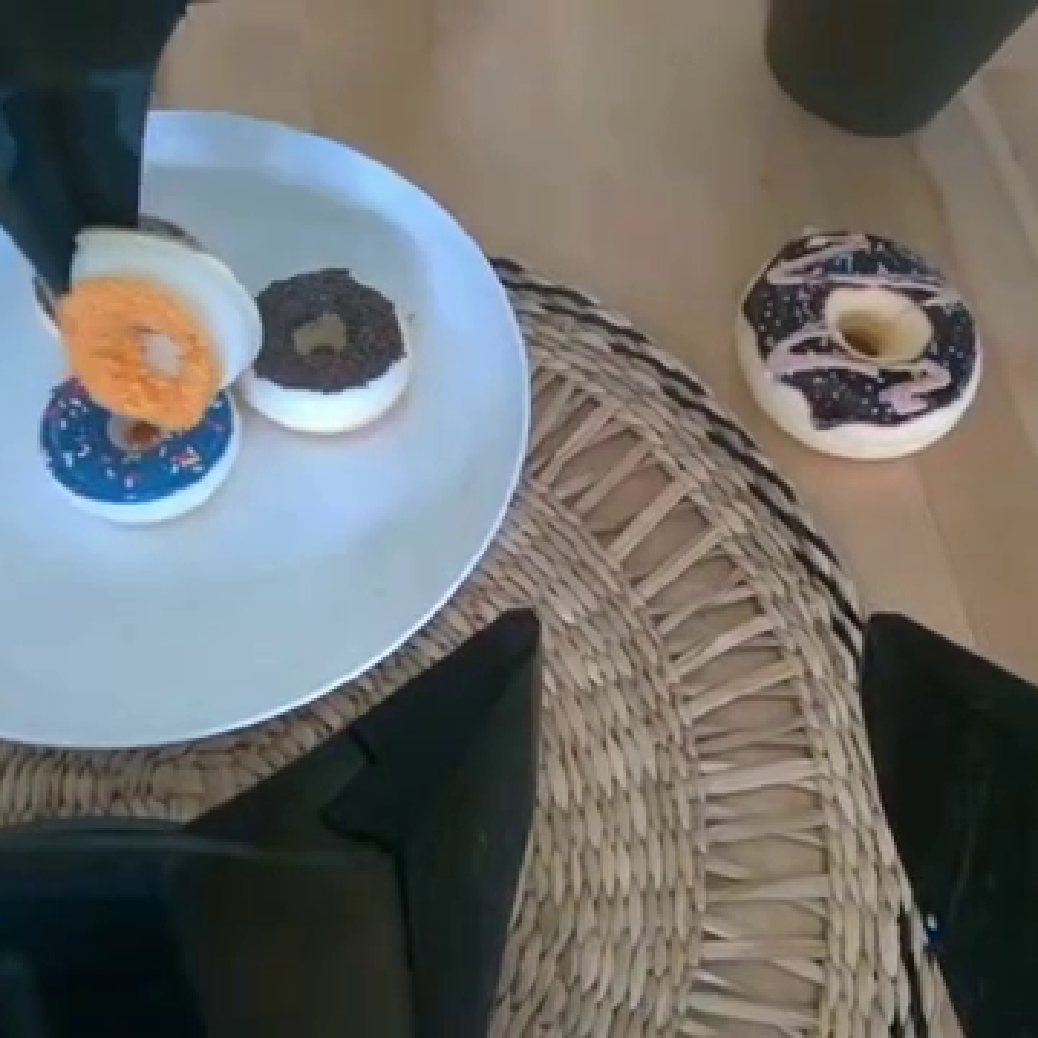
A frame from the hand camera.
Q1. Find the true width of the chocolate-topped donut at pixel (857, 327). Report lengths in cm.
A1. 8 centimeters

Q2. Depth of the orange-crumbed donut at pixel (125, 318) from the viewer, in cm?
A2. 21 centimeters

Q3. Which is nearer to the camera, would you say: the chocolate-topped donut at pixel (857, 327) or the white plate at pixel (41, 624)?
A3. The white plate

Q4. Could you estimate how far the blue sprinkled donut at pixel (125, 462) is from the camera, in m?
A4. 0.24 meters

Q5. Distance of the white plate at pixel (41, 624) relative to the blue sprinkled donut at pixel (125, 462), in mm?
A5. 47 millimeters

